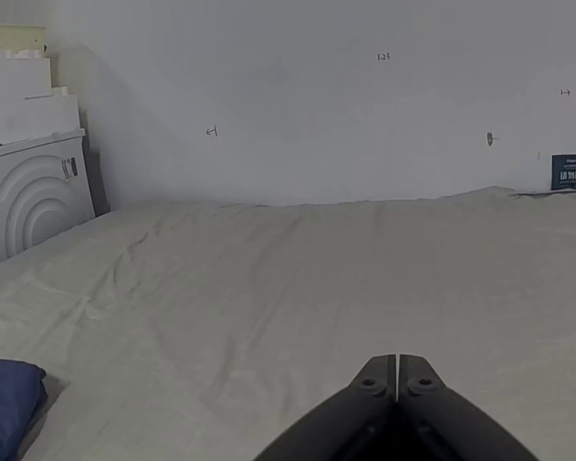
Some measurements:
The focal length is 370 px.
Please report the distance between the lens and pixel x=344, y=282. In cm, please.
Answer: Depth: 62.7 cm.
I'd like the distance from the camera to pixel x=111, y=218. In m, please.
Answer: Depth: 1.279 m.
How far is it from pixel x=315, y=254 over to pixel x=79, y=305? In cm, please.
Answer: 49.4 cm or so.
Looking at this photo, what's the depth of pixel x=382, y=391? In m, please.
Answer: About 0.090 m from the camera.
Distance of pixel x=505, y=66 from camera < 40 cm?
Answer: No.
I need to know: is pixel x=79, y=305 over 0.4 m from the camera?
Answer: Yes.
